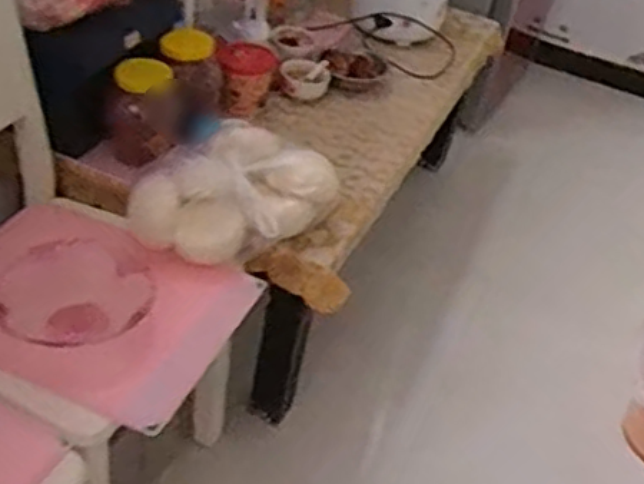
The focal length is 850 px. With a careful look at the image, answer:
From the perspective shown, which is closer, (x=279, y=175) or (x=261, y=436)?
(x=279, y=175)

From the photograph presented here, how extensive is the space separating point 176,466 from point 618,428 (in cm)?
88.4

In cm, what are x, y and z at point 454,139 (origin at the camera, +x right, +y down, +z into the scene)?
(37.6, -29.1, 240.7)

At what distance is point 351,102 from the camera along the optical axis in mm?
1701

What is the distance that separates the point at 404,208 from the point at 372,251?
18.2 cm

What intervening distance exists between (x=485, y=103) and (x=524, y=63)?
343mm

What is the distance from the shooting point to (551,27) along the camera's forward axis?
2760 mm

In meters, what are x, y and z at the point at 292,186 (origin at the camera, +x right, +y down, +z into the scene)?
(-0.046, -0.086, 1.316)

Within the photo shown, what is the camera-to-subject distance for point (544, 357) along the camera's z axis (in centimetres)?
189.3

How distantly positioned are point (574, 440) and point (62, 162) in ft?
3.68

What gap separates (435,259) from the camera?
6.897 ft

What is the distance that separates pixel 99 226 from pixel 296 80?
2.037 ft

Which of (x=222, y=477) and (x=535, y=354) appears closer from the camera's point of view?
(x=222, y=477)

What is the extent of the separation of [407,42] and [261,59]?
1.587ft

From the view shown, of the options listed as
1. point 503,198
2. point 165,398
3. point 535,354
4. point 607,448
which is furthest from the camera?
point 503,198

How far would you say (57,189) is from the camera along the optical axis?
1.44 m

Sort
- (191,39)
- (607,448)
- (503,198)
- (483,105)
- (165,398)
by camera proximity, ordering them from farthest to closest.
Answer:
(483,105) > (503,198) > (607,448) > (191,39) > (165,398)

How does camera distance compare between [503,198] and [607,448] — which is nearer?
[607,448]

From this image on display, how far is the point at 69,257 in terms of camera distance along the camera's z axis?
1.23 metres

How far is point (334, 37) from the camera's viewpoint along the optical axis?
75.19 inches

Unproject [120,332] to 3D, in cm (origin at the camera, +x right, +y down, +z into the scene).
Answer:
(-27.4, 12.4, 116.0)

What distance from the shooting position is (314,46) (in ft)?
6.26

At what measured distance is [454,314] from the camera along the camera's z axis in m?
2.00
